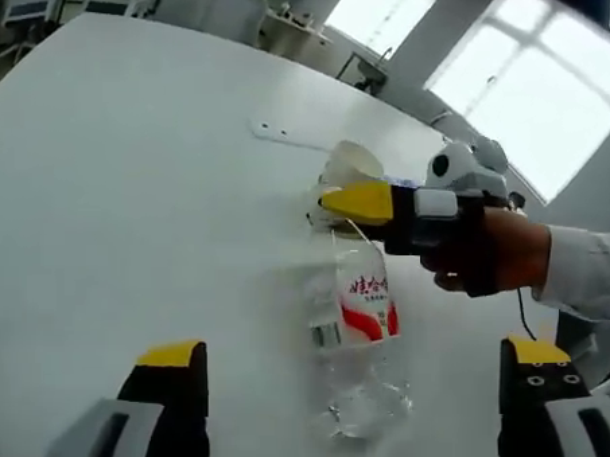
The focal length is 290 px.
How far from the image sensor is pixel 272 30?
3.41 meters

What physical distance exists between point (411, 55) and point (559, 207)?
2.23 metres

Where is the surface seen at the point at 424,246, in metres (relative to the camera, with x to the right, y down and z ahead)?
(0.099, 0.016, 0.220)

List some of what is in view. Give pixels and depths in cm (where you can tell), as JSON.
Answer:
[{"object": "paper cup", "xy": [349, 161], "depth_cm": 28.6}, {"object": "white table", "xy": [116, 196], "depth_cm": 21.0}, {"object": "clear plastic water bottle", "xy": [360, 320]}, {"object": "white power strip", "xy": [283, 135], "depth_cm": 44.2}]

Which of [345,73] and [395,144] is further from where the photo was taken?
[345,73]

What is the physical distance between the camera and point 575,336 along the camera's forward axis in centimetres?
114.4

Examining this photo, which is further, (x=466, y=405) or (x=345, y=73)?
(x=345, y=73)

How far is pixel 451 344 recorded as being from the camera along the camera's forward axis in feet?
0.93

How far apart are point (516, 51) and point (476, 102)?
0.71 metres

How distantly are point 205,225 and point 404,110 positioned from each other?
9.783 ft

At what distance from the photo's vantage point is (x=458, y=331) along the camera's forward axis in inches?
11.97

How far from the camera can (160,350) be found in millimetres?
97

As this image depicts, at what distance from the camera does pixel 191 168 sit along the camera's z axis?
11.15 inches

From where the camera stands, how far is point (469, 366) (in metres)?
0.27

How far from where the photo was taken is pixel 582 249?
0.541 ft

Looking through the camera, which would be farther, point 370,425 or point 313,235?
point 313,235

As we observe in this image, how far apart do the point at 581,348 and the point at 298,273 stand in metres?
2.06

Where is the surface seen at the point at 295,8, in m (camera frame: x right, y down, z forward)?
(-0.387, -4.174, 4.252)
